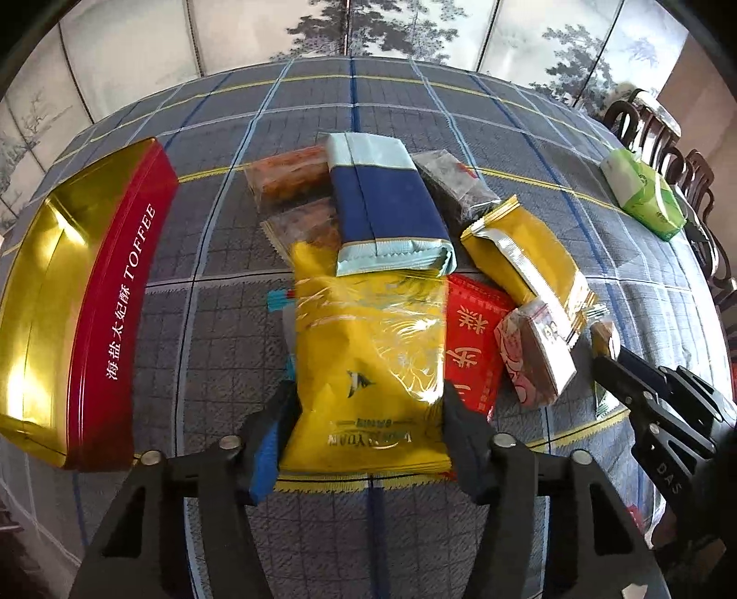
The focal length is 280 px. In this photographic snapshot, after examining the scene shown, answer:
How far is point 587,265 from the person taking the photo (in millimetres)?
180

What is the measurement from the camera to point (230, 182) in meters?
0.18

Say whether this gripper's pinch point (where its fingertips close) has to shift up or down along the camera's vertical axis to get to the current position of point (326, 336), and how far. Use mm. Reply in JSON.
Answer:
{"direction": "up", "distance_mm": 27}

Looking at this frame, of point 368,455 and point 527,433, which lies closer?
point 368,455

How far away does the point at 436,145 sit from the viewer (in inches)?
8.60

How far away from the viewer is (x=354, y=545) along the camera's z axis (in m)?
0.10

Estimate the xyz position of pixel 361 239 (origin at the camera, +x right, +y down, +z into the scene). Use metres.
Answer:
(-0.003, -0.031, 0.116)

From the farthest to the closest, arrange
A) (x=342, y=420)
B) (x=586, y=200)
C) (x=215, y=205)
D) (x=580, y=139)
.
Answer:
(x=580, y=139) > (x=586, y=200) > (x=215, y=205) > (x=342, y=420)

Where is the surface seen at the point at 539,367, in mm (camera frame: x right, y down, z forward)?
(81, 26, 115)

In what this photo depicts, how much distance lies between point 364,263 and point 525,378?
0.09 metres

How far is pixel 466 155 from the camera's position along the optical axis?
21.7 cm

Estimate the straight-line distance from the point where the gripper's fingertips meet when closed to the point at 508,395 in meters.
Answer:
0.08

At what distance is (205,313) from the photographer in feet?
0.46

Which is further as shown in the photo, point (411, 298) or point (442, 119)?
point (442, 119)

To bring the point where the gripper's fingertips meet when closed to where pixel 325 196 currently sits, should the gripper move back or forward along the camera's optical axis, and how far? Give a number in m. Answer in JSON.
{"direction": "forward", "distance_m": 0.052}

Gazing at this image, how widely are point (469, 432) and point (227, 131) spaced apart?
31.1 centimetres

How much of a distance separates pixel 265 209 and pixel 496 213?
14.9cm

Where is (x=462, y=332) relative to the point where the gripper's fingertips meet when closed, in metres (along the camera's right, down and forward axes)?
(0.047, -0.025, 0.005)

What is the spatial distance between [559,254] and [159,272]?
267 mm

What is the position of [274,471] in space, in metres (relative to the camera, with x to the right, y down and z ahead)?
(-0.030, 0.051, 0.079)

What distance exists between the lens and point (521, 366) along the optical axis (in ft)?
0.40

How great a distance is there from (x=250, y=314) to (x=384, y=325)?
0.08 m

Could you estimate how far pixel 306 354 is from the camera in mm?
98

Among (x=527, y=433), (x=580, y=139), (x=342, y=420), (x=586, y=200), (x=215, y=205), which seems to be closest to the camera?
(x=342, y=420)

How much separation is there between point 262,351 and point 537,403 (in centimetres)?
14.0

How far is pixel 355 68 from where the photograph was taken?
0.30 metres

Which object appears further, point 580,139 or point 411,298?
point 580,139
